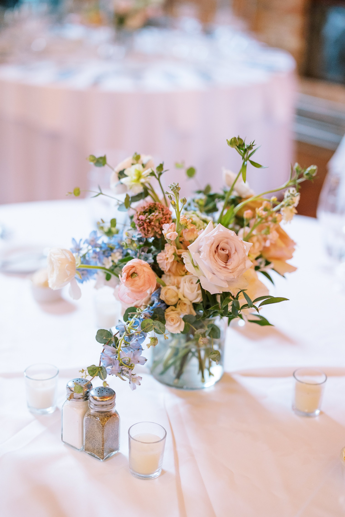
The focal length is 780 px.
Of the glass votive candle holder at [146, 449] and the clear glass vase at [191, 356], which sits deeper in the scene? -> The clear glass vase.
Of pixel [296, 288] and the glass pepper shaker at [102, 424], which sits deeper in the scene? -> Pixel [296, 288].
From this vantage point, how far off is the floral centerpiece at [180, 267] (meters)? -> 1.069 meters.
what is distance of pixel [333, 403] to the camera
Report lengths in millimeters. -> 1185 millimeters.
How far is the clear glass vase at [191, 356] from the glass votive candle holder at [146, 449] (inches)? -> 8.8 inches.
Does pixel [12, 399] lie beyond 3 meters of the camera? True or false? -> False.
